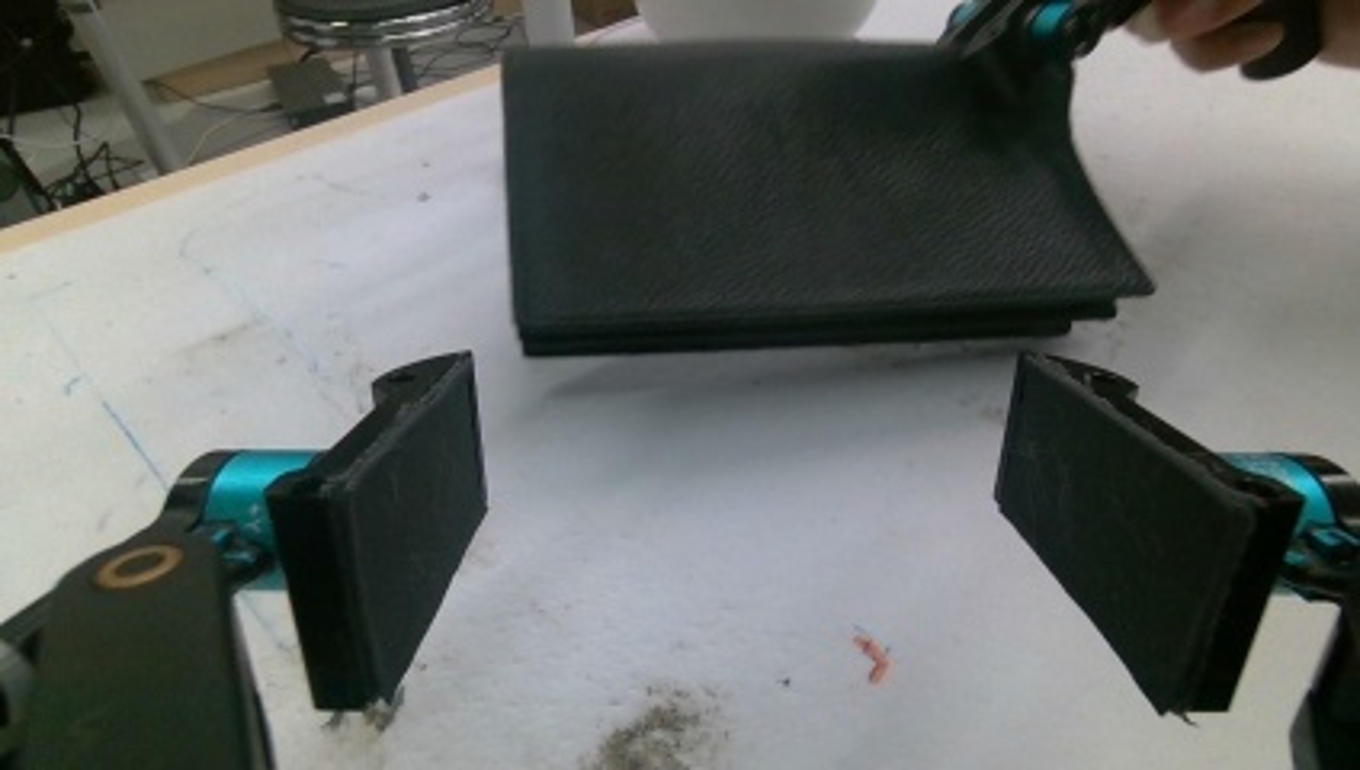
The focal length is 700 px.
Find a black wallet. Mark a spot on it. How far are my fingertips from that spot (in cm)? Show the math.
Where the fingertips would meet: pixel (739, 431), depth ≈ 11.4 cm
Black wallet: pixel (781, 194), depth ≈ 22.2 cm
Forward = object depth - fingertip depth = 22.2 - 11.4 = 10.8 cm
Right of the fingertips ≈ 2.3 cm
Down from the fingertips ≈ -6.8 cm
Distance = √(forward² + right² + down²) = √(10.8² + 2.3² + (-6.8)²) = 13.0 cm
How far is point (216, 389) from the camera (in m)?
0.229
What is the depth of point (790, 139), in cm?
23.3
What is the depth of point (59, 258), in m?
0.290
